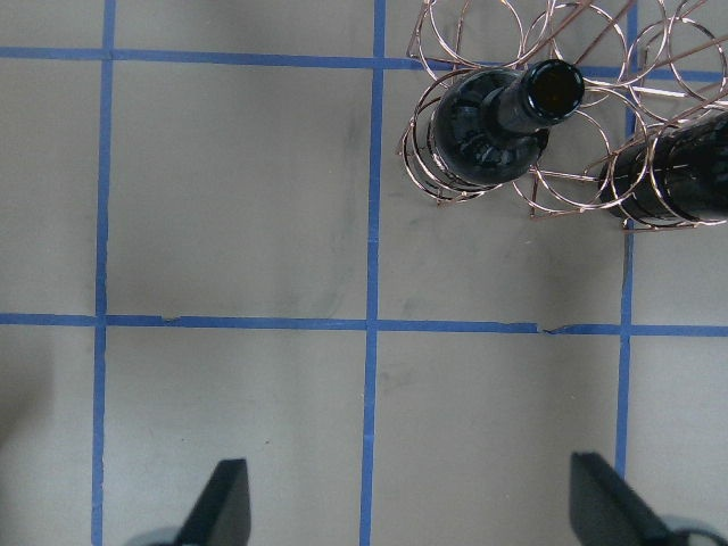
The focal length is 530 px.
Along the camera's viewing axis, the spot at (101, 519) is 0.475 m out.
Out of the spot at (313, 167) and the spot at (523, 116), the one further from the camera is the spot at (313, 167).
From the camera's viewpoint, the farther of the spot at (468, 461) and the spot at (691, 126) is the spot at (468, 461).
